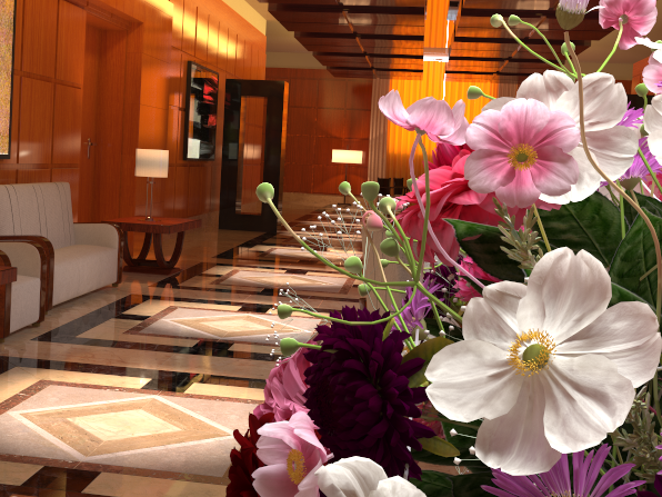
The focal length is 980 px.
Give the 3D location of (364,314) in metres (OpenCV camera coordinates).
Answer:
(0.02, 0.03, 0.47)

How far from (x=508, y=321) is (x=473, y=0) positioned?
40.0 feet

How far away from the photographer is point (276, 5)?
13.6 metres

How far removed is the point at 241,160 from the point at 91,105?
546 cm

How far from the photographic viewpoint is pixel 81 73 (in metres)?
9.68

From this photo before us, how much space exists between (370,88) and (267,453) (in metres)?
27.3

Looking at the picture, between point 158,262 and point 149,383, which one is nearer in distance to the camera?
point 149,383

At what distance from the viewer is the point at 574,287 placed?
364 mm

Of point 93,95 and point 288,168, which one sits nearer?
point 93,95

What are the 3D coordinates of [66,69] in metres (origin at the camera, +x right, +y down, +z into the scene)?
(-2.55, -1.72, 9.24)

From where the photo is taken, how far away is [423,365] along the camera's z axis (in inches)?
18.2

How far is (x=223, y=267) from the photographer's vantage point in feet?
35.9

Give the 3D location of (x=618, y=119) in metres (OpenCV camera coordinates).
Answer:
(0.15, -0.07, 0.53)

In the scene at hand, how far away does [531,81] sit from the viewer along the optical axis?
0.56 metres

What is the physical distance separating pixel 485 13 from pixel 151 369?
9.13 meters

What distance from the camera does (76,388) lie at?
512 centimetres

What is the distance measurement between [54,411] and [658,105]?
4.52 metres

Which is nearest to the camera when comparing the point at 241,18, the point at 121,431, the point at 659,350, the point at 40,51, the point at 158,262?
the point at 659,350

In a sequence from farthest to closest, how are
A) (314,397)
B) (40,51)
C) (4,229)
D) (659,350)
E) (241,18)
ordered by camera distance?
1. (241,18)
2. (40,51)
3. (4,229)
4. (314,397)
5. (659,350)

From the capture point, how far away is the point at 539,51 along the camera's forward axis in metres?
17.1

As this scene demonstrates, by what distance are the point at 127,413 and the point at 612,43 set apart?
20.1 metres

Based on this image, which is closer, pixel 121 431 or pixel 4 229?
pixel 121 431

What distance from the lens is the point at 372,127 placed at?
2729 cm
